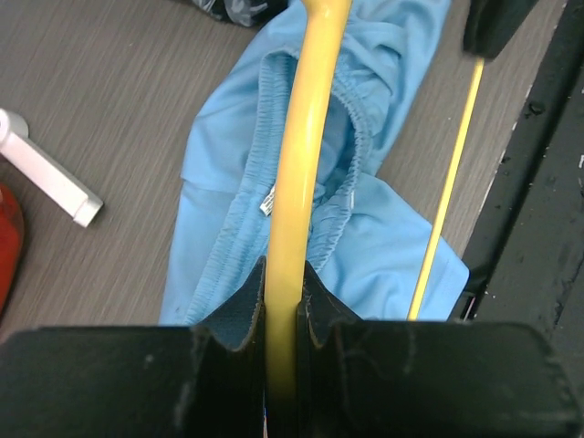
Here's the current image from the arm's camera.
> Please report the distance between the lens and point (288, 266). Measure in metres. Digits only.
0.090
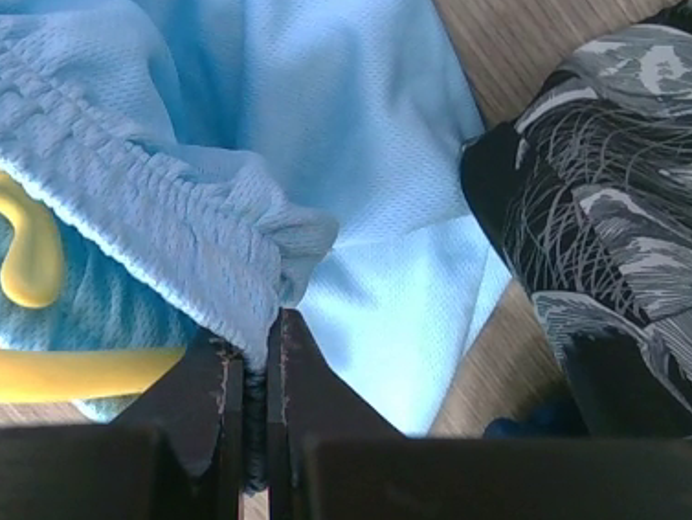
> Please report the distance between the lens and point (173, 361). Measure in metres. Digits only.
0.125
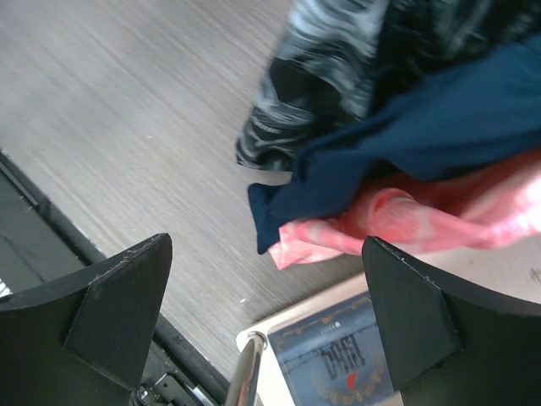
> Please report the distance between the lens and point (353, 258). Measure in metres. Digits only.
0.479
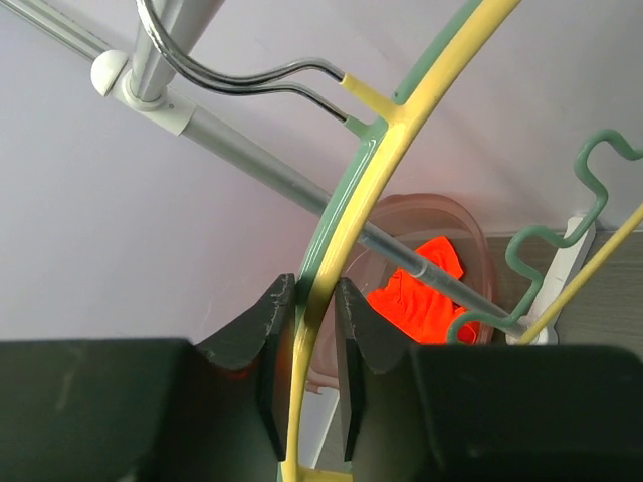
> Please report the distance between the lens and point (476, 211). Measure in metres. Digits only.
0.651
